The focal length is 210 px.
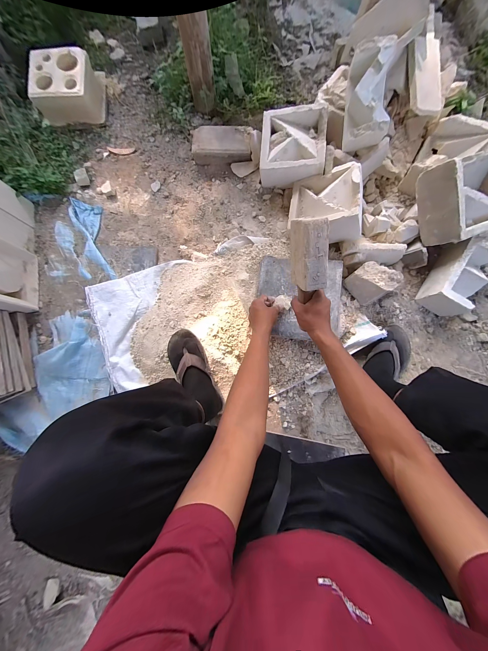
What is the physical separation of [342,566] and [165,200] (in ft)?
3.28

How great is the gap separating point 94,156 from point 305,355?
1.12 m

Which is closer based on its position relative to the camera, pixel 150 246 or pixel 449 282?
pixel 449 282

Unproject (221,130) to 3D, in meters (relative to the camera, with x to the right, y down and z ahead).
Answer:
(-0.079, -0.676, 0.741)

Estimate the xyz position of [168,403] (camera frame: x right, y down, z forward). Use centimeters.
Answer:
(-11.9, 12.3, 33.9)

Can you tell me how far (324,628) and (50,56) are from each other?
1.61m

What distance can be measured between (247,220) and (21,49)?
1.22 meters

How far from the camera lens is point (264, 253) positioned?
0.69 m

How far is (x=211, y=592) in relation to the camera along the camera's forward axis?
6.81 inches

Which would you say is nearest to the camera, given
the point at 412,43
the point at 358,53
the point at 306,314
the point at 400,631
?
the point at 400,631

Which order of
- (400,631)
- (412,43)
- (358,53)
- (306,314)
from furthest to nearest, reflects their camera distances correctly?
(412,43)
(358,53)
(306,314)
(400,631)

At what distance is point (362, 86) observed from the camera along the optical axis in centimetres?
56.7

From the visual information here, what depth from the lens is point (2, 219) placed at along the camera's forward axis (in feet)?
2.25

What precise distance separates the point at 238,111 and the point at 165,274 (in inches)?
26.44

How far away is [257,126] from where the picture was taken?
0.79m

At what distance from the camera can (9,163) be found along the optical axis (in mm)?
746

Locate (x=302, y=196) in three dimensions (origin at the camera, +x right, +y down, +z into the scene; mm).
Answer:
(190, -421, 698)

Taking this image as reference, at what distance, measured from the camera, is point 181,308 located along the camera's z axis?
0.67 m

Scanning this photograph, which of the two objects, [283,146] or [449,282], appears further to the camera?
[283,146]

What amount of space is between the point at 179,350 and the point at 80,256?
537 millimetres

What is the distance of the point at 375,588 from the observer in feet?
0.69

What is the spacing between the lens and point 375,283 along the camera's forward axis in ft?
2.01

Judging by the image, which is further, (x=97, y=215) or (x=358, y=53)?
(x=97, y=215)
